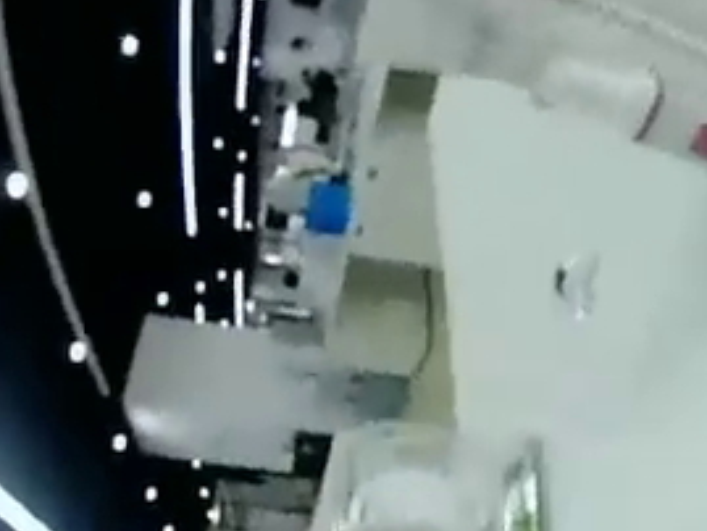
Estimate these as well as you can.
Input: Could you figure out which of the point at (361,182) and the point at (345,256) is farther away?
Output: the point at (345,256)
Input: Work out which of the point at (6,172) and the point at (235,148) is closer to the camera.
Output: the point at (6,172)
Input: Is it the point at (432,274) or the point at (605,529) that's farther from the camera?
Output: the point at (432,274)
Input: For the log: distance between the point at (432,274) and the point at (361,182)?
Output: ~1.34 m
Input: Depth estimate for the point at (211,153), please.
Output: ~5.84 m
